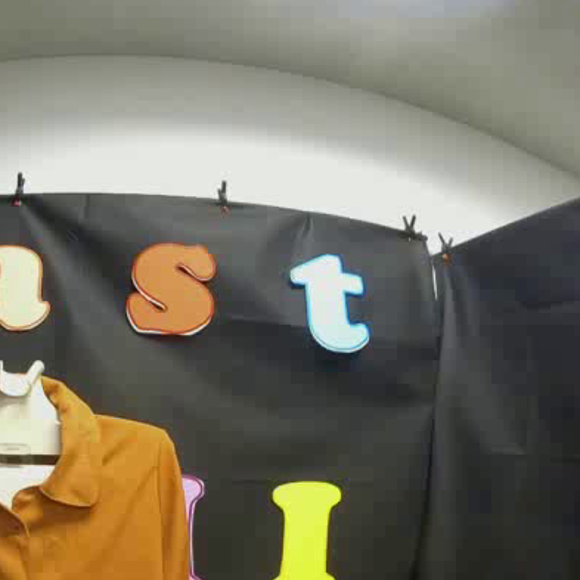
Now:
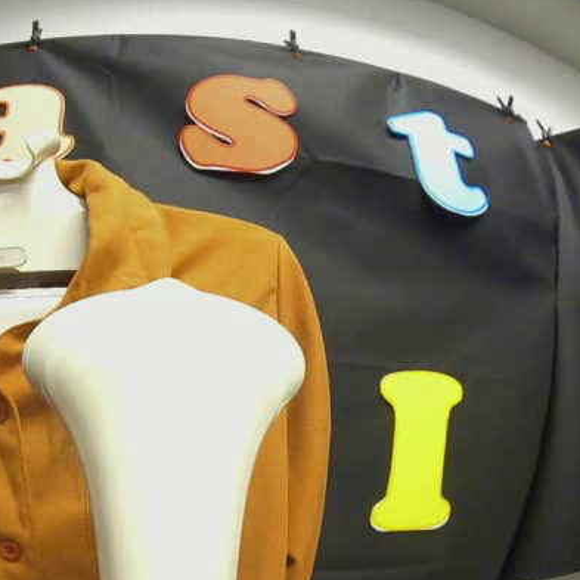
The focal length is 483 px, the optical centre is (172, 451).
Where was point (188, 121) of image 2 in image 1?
[133, 289]
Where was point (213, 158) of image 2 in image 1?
[150, 323]
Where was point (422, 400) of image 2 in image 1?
[307, 503]
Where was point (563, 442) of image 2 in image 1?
[438, 524]
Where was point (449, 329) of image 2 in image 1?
[332, 446]
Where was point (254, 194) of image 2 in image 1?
[178, 351]
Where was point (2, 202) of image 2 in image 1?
[14, 410]
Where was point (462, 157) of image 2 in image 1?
[352, 295]
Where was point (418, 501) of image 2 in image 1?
[307, 577]
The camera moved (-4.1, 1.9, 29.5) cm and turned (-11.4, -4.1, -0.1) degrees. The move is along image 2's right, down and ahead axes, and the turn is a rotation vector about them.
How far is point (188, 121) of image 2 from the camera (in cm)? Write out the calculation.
In image 1: (133, 289)
Lens distortion: too large to triangulate
Depth by eye: about 61.0 cm
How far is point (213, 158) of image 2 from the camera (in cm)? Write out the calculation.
In image 1: (150, 323)
Lens distortion: too large to triangulate
Depth by eye: about 62.7 cm
